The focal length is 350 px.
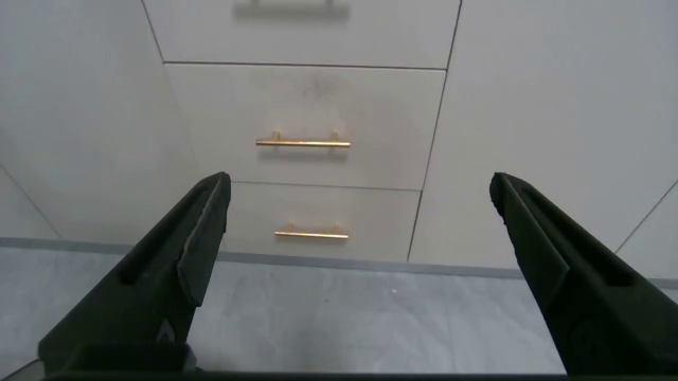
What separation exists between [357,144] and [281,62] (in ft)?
0.582

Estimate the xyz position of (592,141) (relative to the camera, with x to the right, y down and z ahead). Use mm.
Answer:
(400, -76, 540)

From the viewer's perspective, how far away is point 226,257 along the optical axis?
0.825 meters

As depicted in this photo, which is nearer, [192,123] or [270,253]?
[192,123]

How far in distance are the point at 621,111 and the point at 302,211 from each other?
1.804 feet

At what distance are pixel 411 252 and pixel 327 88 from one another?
17.47 inches

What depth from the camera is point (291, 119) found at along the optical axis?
0.553 m

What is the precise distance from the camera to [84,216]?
795 mm

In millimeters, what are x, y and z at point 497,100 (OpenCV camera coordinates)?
(232, -130, 503)

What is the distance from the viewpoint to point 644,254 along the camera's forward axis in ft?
2.428

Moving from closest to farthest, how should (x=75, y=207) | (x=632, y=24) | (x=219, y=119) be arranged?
(x=632, y=24) < (x=219, y=119) < (x=75, y=207)

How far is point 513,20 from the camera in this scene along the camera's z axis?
0.428 m

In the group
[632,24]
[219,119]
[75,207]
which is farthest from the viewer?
[75,207]

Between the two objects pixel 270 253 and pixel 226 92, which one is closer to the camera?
pixel 226 92

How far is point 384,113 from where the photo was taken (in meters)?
0.533

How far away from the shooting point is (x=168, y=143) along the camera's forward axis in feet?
2.010

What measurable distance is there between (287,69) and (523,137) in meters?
0.378

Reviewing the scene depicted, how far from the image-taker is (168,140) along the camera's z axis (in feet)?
1.990

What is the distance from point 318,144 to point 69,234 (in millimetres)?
720

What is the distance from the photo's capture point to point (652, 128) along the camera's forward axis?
0.515m

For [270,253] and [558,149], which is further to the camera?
[270,253]

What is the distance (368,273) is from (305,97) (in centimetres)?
43.4

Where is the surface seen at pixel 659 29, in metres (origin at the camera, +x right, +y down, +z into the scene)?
(0.390, -0.195, 0.420)
